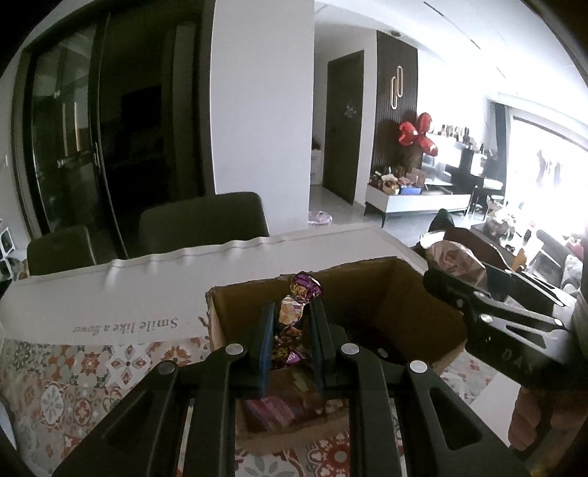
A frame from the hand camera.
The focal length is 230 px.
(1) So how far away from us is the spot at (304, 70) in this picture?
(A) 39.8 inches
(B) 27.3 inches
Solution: A
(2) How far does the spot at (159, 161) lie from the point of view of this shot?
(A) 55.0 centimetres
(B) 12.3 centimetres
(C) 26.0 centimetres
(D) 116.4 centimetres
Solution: D
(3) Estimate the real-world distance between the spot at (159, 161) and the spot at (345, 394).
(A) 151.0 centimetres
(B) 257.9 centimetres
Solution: A
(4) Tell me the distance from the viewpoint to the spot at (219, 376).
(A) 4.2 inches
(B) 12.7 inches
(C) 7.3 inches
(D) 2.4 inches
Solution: D
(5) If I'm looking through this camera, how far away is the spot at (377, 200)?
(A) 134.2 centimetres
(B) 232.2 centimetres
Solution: B
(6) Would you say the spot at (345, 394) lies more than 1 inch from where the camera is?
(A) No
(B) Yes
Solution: B
